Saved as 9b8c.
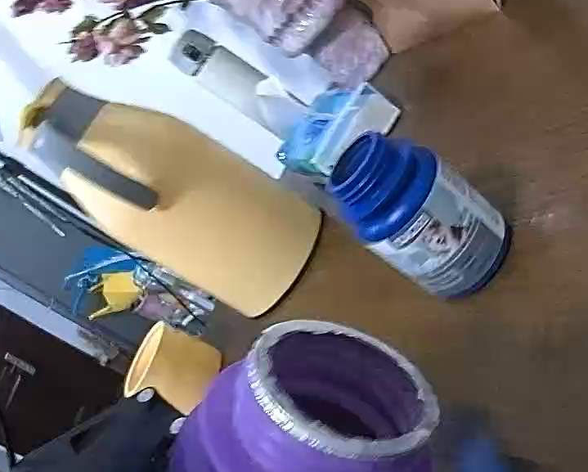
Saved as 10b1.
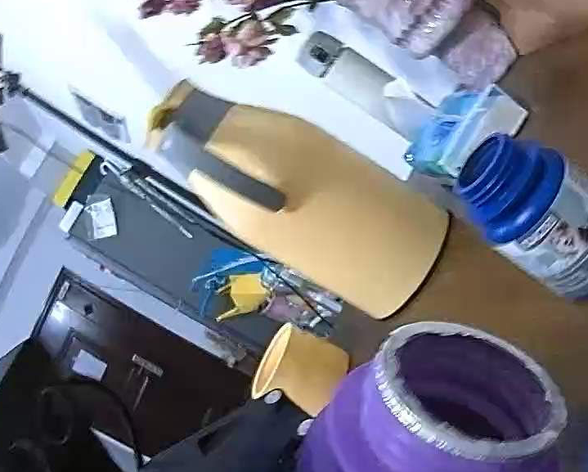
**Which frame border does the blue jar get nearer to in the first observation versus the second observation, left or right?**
left

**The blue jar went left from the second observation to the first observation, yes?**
yes

